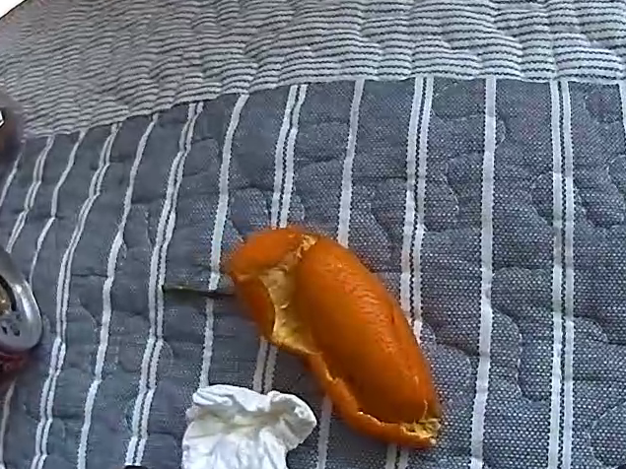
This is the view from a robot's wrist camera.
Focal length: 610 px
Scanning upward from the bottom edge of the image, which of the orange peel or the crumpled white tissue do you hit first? the crumpled white tissue
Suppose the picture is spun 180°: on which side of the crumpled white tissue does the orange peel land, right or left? left
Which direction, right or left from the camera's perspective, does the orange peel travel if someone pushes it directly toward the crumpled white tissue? left
